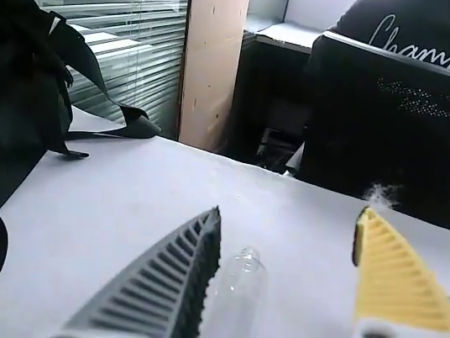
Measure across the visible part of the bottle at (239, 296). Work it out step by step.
Actual size ≈ 3.9 cm
Opposite edges: (216, 289), (259, 303)
Size in the image = √((259 − 216)² + (303 − 289)²) = 45 px
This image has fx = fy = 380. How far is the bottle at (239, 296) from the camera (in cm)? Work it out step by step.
Distance from the camera = focal length × actual size / size in the image = 380 × 3.9 / 45 = 32.9 cm
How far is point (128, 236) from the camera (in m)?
0.37
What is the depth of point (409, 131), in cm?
54.9
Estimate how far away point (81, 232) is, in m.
0.36
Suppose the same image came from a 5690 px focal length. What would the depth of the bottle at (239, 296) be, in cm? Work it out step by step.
Distance from the camera = focal length × actual size / size in the image = 5690 × 3.9 / 45 = 493.1 cm
